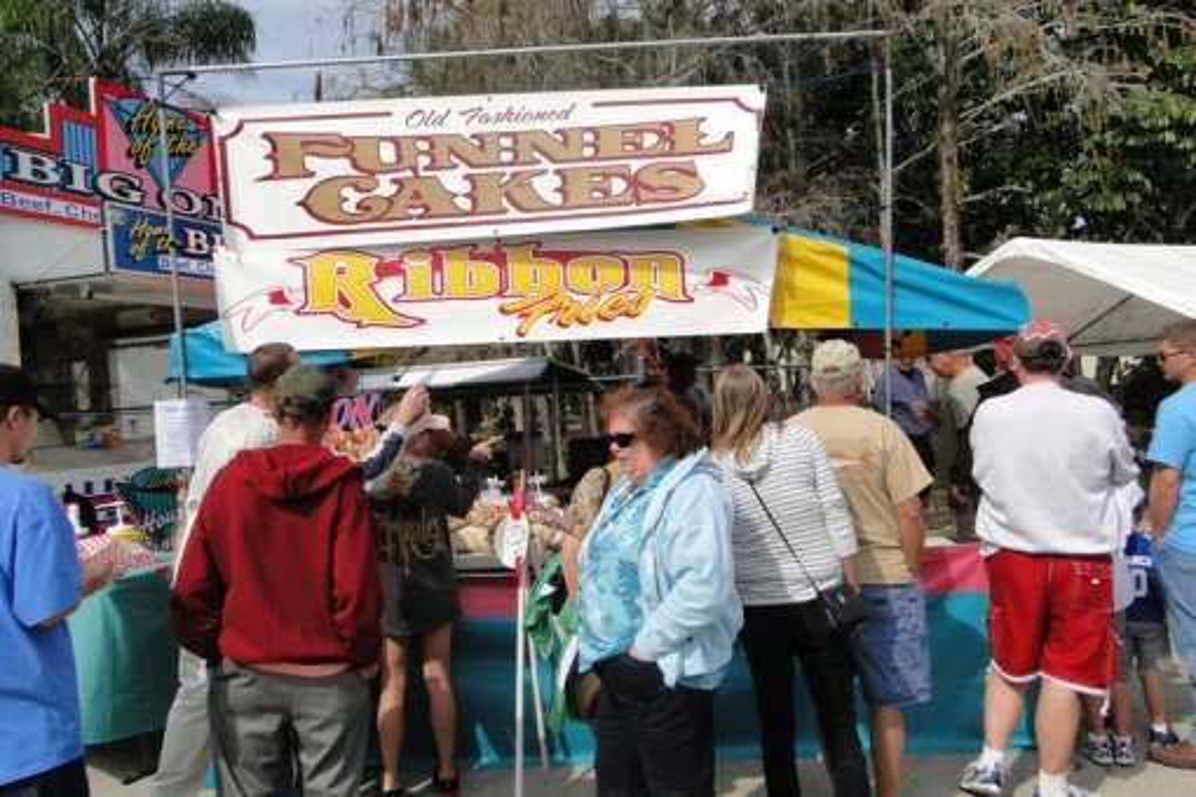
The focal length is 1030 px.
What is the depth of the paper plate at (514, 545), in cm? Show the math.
Endpoints: (511, 517), (511, 569)
True size ≈ 20.3 cm
Size in pixels = 569 - 517 = 52 px
Distance from the camera = focal length · true size / size in pixels = 1030 · 20.3 / 52 = 402.1 cm
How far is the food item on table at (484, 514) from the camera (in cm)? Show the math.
Endpoints: (461, 521), (506, 504)
True size ≈ 25.8 cm
Size in pixels = √((506 - 461)² + (521 - 504)²) = 48 px
Distance from the camera = focal length · true size / size in pixels = 1030 · 25.8 / 48 = 553.6 cm
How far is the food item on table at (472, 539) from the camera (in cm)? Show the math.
Endpoints: (452, 539), (492, 539)
True size ≈ 19.9 cm
Size in pixels = 492 - 452 = 40 px
Distance from the camera = focal length · true size / size in pixels = 1030 · 19.9 / 40 = 512.4 cm
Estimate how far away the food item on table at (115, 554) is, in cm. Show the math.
Endpoints: (76, 540), (153, 565)
True size ≈ 21.0 cm
Size in pixels = √((153 - 76)² + (565 - 540)²) = 81 px
Distance from the camera = focal length · true size / size in pixels = 1030 · 21.0 / 81 = 267.0 cm
